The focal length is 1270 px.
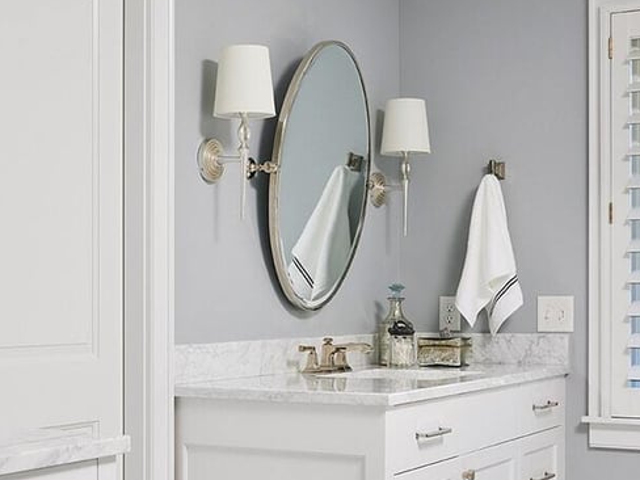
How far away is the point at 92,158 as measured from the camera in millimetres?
2993

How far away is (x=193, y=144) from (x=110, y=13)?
16.0 inches

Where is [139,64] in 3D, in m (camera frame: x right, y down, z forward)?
(-0.44, -0.42, 3.09)

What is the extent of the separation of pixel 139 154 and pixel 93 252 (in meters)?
0.27

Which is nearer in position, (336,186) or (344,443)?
(344,443)

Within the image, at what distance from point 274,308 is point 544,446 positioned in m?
1.00

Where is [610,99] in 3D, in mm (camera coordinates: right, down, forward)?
(901, -439, 4222)

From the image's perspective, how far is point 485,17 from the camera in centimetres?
443

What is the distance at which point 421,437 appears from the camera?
10.1 feet

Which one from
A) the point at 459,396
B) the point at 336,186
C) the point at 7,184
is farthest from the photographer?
the point at 336,186

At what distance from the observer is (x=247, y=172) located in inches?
134

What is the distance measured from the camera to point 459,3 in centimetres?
446

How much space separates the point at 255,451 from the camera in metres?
3.04

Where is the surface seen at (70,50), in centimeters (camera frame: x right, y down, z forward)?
(-58, -44, 293)

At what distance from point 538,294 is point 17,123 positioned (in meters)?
2.11

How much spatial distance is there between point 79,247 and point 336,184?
1.18 m

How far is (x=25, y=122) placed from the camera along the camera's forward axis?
9.09ft

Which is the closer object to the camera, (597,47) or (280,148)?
(280,148)

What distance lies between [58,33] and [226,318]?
35.6 inches

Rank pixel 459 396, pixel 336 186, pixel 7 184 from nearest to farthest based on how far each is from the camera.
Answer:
pixel 7 184 → pixel 459 396 → pixel 336 186

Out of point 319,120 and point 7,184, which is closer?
point 7,184

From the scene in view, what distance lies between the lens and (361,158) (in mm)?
4113

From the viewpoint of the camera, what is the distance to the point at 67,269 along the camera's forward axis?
2.90m
